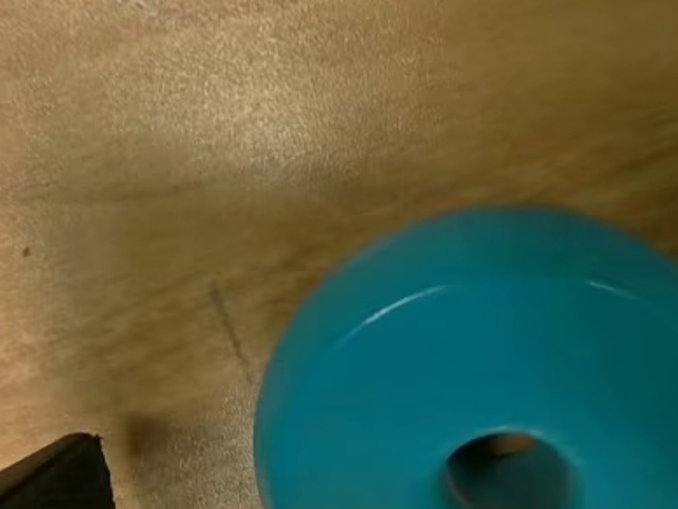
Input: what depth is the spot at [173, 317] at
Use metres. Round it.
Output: 0.10 metres
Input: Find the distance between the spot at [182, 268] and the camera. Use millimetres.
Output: 96 millimetres
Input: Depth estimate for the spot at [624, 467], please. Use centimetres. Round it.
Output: 8 centimetres
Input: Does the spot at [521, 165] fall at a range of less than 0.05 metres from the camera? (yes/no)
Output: no
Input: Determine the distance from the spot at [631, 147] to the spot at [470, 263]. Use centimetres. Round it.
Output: 3 centimetres
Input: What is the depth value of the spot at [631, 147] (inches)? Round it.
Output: 3 inches
